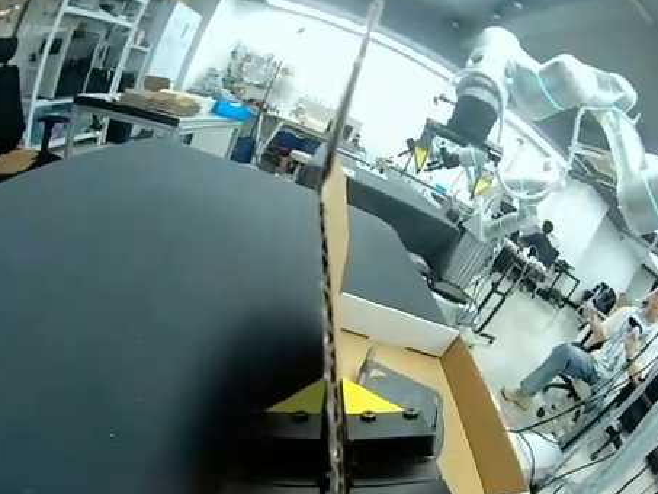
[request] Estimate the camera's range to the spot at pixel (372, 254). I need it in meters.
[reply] About 0.528m.
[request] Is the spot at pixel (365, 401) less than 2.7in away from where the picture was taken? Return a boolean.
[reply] False
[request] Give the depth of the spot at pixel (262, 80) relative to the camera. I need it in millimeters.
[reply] About 4054mm.
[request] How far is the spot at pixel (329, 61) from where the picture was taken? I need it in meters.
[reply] About 3.919m.
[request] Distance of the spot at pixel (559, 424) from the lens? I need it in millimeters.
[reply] About 1374mm.
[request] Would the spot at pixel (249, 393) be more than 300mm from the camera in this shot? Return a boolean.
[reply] False
